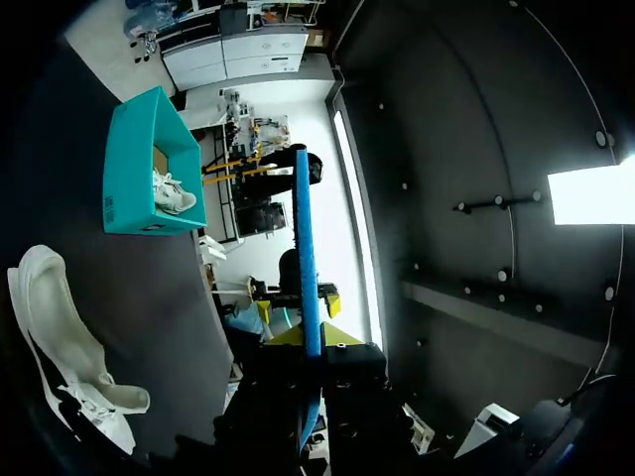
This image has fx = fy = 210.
Q1. Does pixel (337, 150) fall at a range of less than 5 m from the camera?
A1. yep

Q2. For this photo, is the white shoe seen at (172, 193) or pixel (259, 260) closer to the camera?
A2. white shoe seen at (172, 193)

Q3. How far is pixel (390, 153) to the white shoe seen at (172, 193) (m)? Digits only.
A3. 3.47

